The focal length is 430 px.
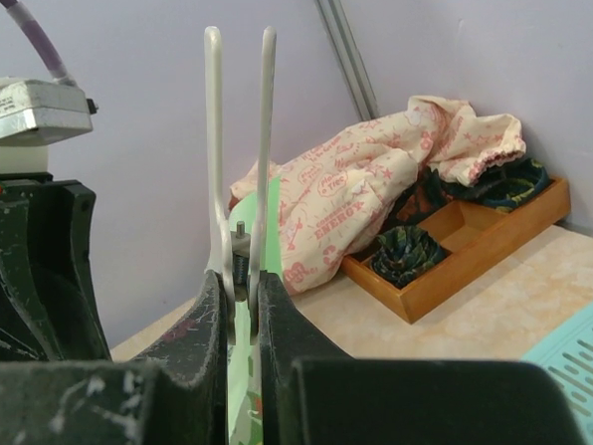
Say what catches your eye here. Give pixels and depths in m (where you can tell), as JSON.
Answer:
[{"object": "white spring clip", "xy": [215, 130]}, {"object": "small wooden tray", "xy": [479, 243], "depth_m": 0.521}]

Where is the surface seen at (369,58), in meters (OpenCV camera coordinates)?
(0.128, -0.289, 0.766)

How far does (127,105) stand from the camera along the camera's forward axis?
2.215ft

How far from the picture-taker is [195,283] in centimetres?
81.2

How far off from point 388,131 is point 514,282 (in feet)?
0.88

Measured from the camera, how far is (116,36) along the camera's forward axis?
64.1 centimetres

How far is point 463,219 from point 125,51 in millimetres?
566

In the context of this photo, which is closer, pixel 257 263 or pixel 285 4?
pixel 257 263

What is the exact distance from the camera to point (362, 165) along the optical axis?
599mm

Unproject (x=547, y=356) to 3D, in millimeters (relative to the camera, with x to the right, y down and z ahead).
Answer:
(164, 88, 294)

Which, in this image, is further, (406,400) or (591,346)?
(591,346)

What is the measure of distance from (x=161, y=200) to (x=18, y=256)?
1.781 ft

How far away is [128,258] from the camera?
74.7cm

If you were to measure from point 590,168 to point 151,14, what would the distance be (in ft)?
2.08

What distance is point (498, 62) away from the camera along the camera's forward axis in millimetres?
535

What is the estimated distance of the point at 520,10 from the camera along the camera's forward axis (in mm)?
471

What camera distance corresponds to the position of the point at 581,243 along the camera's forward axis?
52.0 centimetres

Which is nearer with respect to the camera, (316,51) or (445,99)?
(445,99)
